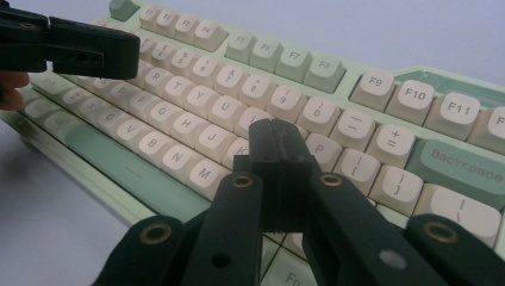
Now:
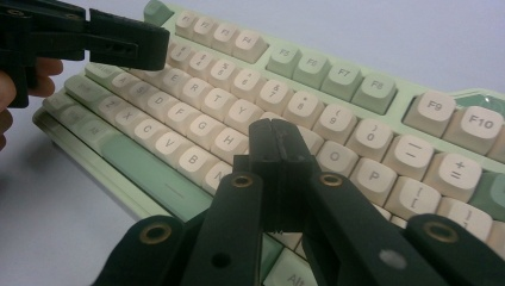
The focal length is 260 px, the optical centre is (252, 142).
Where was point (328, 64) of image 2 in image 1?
[280, 49]
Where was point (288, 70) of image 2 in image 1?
[245, 57]
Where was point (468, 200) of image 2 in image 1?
[404, 166]
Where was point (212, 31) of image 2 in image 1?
[174, 23]
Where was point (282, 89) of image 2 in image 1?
[238, 74]
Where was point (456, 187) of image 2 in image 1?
[392, 154]
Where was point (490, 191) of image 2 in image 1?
[420, 156]
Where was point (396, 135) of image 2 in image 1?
[342, 111]
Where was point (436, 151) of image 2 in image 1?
[377, 124]
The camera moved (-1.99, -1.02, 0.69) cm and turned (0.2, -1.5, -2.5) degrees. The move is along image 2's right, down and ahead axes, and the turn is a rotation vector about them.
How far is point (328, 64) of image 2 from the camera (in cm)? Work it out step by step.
Match in image 1: (280, 49)
Lens distortion: small
Corrected for the turn = (280, 49) rotated by (-0.2, 1.5, 2.5) degrees = (291, 51)
Parallax in x = 291 − 328 = -37 px
Pixels from centre = 291 − 252 = 39 px
Depth = (focal length × move right − pixels from centre × move ahead) ÷ parallax = (260 × (-1.99) − 39 × 0.69) ÷ (-37) = (-517.4 − 26.91) ÷ (-37) = -544.31 ÷ (-37) = 14.7 cm
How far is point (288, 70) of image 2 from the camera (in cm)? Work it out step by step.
Match in image 1: (245, 57)
Lens distortion: small
Corrected for the turn = (245, 57) rotated by (-0.2, 1.5, 2.5) degrees = (255, 58)
Parallax in x = 255 − 288 = -33 px
Pixels from centre = 255 − 252 = 3 px
Depth = (focal length × move right − pixels from centre × move ahead) ÷ parallax = (260 × (-1.99) − 3 × 0.69) ÷ (-33) = (-517.4 − 2.07) ÷ (-33) = -519.47 ÷ (-33) = 15.7 cm
